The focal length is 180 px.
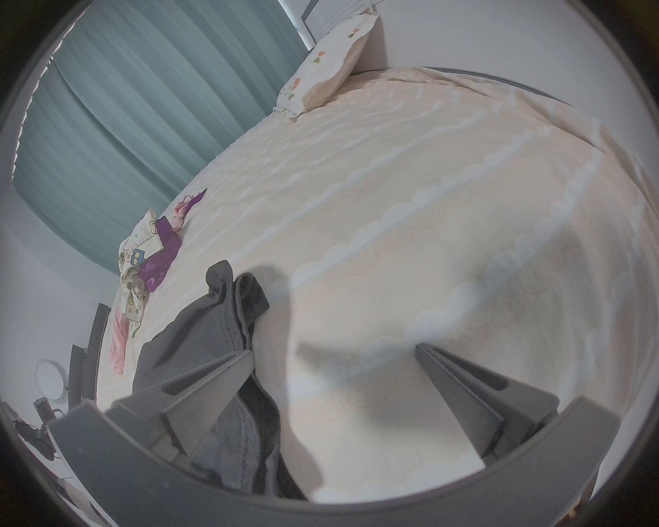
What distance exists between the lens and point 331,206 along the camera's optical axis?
0.555 ft

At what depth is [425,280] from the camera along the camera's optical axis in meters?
0.099

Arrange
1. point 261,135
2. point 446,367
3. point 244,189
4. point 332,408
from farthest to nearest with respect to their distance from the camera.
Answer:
point 261,135 → point 244,189 → point 332,408 → point 446,367

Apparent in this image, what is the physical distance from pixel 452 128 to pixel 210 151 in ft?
5.409

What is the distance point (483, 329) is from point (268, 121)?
0.971m

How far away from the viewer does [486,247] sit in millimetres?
89

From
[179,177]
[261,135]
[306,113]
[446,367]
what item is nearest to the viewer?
[446,367]

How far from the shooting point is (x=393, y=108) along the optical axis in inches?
9.06

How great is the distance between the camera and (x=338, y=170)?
0.640 ft

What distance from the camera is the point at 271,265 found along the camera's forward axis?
0.166 m

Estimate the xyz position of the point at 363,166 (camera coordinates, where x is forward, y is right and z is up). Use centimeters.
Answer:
(17.8, 3.8, 10.6)

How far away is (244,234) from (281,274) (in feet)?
0.341

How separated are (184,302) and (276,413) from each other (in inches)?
8.73

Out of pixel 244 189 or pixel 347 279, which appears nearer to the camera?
pixel 347 279

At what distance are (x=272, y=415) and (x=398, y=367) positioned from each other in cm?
8.6

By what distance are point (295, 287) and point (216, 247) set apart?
176 mm

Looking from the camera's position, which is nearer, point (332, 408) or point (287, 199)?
point (332, 408)

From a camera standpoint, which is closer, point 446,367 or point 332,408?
point 446,367

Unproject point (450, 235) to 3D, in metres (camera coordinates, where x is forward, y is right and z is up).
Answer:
(0.104, 0.081, 0.019)

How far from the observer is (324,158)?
0.737 ft

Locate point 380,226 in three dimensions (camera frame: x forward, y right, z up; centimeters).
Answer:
(13.2, 4.0, 2.9)

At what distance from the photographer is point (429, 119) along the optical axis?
178 millimetres

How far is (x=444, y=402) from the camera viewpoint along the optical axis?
6.4 centimetres
